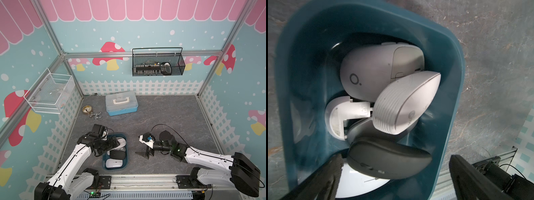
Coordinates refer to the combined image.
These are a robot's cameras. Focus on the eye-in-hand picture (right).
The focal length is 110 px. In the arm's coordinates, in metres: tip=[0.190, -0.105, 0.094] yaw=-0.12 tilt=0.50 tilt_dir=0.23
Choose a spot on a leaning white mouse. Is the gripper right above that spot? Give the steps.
Leaning white mouse: at (405, 101)
Spot straight below the gripper: (373, 129)
Error right in the image ≈ 0.019 m
Error up in the image ≈ 0.043 m
Image right, in the arm's axes = (cos(yaw), sin(yaw)) = (cos(-0.12), sin(-0.12)) = (0.993, -0.120)
Image up, in the arm's axes = (-sin(yaw), cos(yaw)) = (0.120, 0.993)
Move = error right × image right + error up × image up = 0.019 × (0.993, -0.120) + 0.043 × (0.120, 0.993) = (0.024, 0.040) m
Goal = tip + move = (0.190, -0.105) + (0.024, 0.040) = (0.214, -0.065) m
Distance to move = √(0.024² + 0.040²) = 0.047 m
Lined up (within 0.02 m)? 0.047 ≥ 0.02, so no
